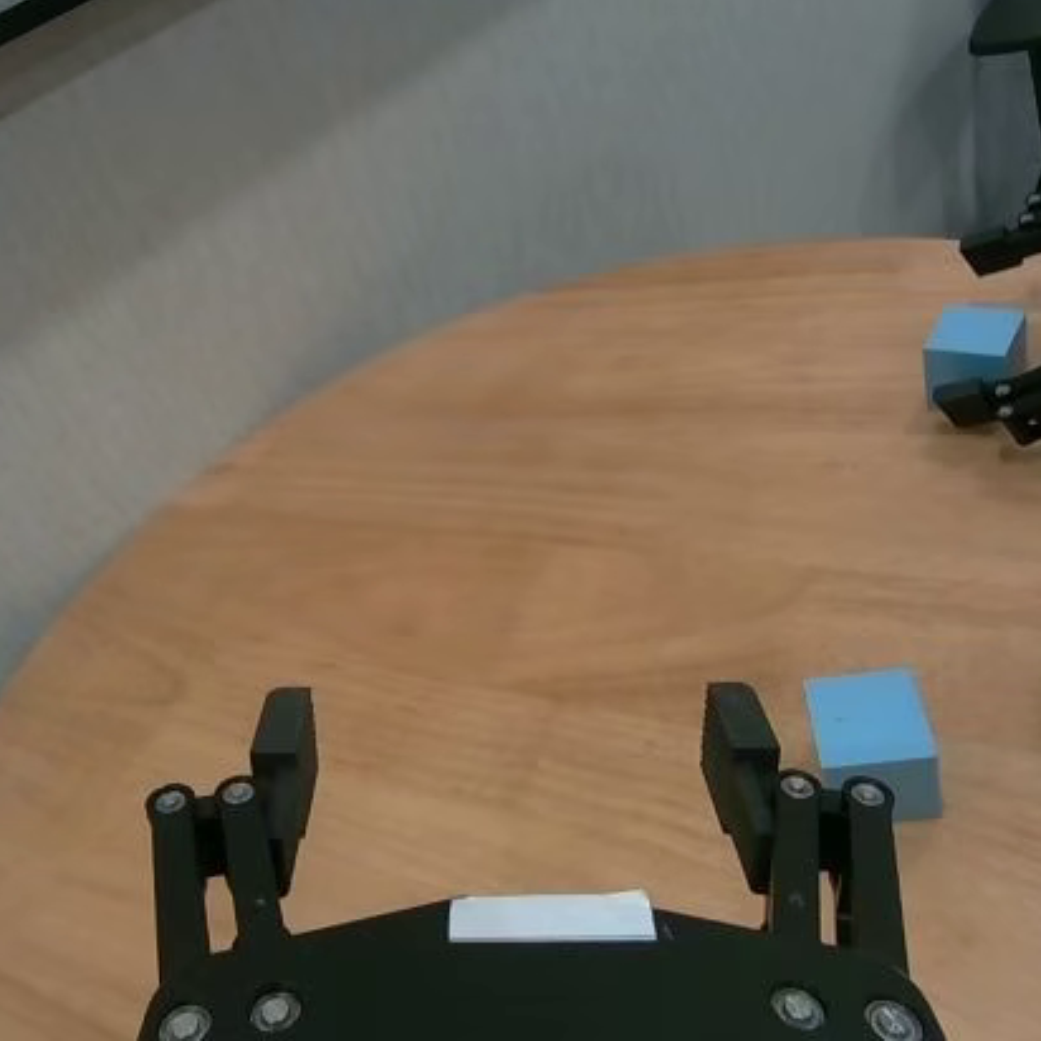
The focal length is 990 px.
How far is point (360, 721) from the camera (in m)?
0.379
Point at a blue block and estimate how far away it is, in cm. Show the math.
Position in the image: (870, 723)
Edge pixels: (820, 754), (933, 741)
Size in pixels = sqrt((933 - 820)^2 + (754 - 741)^2) = 114 px
Actual size ≈ 2.9 cm
Distance from the camera = focal length * actual size / size in pixels = 990 * 2.9 / 114 = 25.2 cm
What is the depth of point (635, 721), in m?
0.337
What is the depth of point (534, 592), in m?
0.401
